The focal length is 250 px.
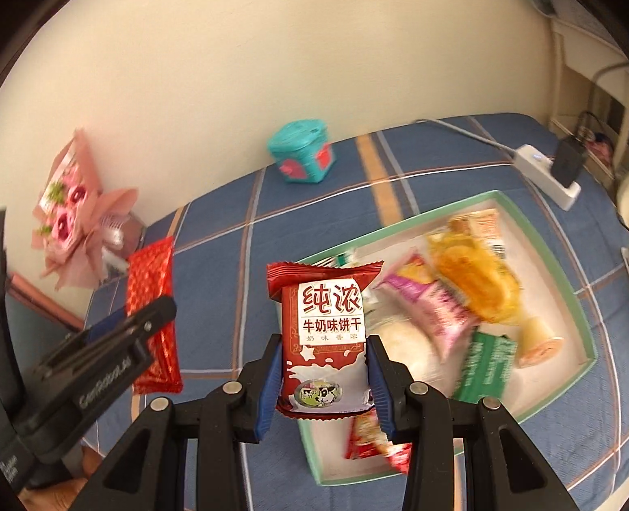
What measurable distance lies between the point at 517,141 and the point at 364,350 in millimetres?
482

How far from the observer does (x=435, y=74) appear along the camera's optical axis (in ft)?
1.09

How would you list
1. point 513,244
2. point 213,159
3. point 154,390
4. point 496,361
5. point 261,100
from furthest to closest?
point 213,159, point 261,100, point 513,244, point 496,361, point 154,390

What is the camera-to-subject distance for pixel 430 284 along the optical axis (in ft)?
0.66

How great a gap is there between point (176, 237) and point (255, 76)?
1.161 feet

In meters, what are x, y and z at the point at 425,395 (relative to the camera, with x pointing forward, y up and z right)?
(0.066, -0.045, 0.036)

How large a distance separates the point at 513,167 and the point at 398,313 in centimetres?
31.5

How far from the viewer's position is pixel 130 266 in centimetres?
17.5

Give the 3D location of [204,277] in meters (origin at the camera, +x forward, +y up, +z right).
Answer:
(0.372, -0.032, -0.176)

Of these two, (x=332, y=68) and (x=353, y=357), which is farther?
(x=332, y=68)

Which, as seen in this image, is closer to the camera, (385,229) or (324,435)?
(324,435)

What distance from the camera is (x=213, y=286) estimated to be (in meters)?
0.35

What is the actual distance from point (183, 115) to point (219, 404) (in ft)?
1.65

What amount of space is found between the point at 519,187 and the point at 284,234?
357 millimetres

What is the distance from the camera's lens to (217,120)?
40.2 centimetres

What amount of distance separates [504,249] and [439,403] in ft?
0.83

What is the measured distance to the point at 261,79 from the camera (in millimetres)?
351

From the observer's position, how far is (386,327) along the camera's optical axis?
199 millimetres

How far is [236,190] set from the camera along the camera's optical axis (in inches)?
18.81

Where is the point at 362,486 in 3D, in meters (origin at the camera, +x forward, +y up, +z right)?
(0.154, -0.212, 0.043)

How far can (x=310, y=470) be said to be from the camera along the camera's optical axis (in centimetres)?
17.8

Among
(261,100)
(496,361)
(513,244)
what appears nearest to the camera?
(496,361)

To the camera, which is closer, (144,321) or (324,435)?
(144,321)
